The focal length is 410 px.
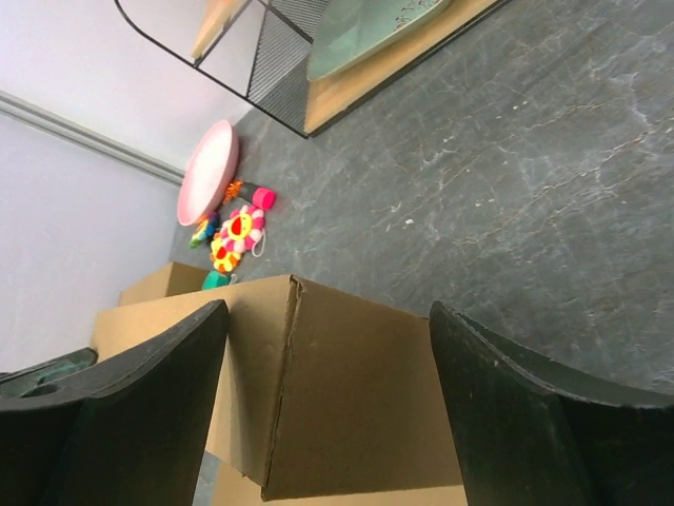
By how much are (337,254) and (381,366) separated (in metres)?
0.264

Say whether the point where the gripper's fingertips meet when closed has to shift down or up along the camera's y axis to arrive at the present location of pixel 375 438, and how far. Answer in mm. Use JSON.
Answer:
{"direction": "down", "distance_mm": 43}

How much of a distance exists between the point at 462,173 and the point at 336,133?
202 mm

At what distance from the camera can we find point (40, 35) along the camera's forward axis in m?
0.641

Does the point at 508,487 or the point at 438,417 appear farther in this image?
the point at 438,417

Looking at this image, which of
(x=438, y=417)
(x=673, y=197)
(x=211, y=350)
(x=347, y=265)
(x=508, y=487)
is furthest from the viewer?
(x=347, y=265)

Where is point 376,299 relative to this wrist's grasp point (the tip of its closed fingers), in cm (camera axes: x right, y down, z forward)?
(3.7, 1.8, 20.0)

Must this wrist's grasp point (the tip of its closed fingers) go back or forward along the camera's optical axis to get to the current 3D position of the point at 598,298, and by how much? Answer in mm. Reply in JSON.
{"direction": "forward", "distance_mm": 74}

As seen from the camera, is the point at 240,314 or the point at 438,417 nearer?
the point at 240,314

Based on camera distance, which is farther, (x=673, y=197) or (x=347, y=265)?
(x=347, y=265)

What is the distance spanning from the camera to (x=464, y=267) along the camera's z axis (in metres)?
0.293

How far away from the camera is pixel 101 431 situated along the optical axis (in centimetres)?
6.8

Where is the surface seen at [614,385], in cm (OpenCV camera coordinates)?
(5.2, 2.4, 7.5)

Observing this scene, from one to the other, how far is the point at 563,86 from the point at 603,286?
14.2 centimetres

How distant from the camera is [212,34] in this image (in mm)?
393

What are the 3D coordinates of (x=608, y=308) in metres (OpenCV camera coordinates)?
(0.146, 0.029, 0.218)

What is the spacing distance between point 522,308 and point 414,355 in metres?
0.123

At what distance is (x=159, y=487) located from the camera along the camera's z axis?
0.091 metres

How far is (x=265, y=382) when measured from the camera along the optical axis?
0.401ft

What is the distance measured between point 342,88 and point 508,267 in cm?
30.3

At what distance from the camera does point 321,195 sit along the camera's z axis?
46.5cm

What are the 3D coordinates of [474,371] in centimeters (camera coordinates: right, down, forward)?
(3.6, 3.0, 10.5)

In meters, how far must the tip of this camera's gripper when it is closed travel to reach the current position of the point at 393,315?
0.026

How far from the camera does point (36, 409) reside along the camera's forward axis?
0.056 metres

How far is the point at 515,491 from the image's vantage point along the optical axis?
0.271 ft

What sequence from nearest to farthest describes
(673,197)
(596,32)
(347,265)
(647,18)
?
(673,197), (647,18), (596,32), (347,265)

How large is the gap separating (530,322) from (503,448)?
17.8 centimetres
